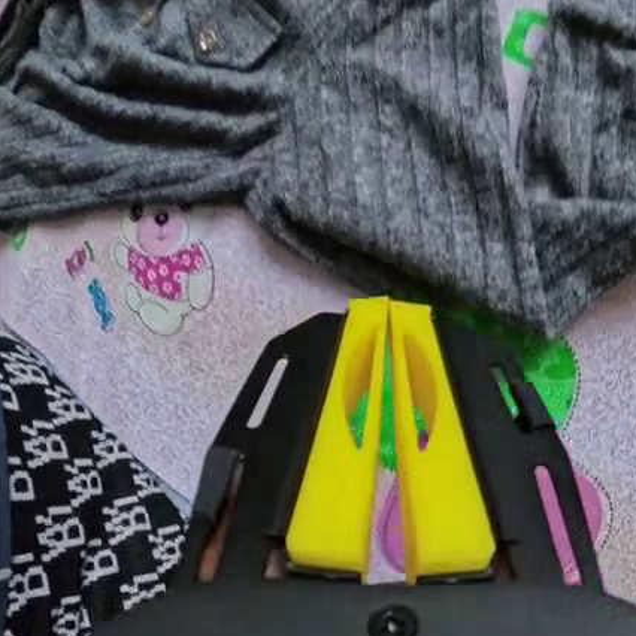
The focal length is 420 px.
I'd like the distance from the camera to pixel (623, 424). Round it.
23 centimeters
the depth at pixel (139, 167)? Round it.
34 centimeters
Along the viewing direction, how far away is pixel (154, 463)? Round it.
37 centimeters
How far do you reckon pixel (154, 463) is from pixel (153, 350)? Round it.
11 centimeters
If I'm looking through this camera, how far away is pixel (153, 350)? Round it.
37 centimeters
Need to know the nearer one: pixel (329, 88) or pixel (112, 442).
Pixel (329, 88)
Could you estimate how far pixel (594, 284) is from the camera? Round it.
22 centimeters
